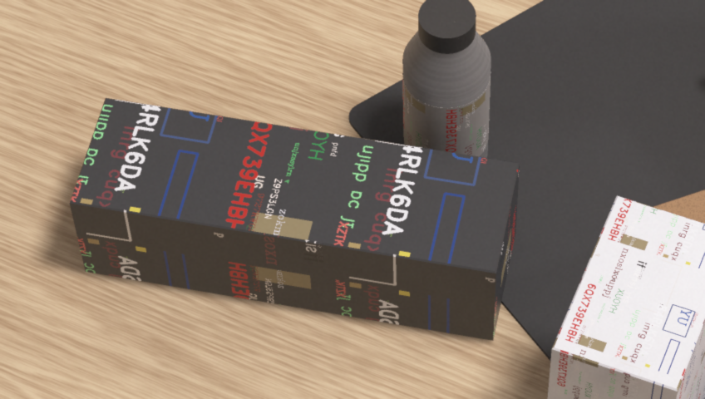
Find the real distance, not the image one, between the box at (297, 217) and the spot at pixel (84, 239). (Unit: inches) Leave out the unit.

4.7

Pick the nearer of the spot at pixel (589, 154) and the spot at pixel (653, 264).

spot at pixel (653, 264)

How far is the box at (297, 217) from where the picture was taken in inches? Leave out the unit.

46.4

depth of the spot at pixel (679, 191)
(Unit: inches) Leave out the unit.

49.7

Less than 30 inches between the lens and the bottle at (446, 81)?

no

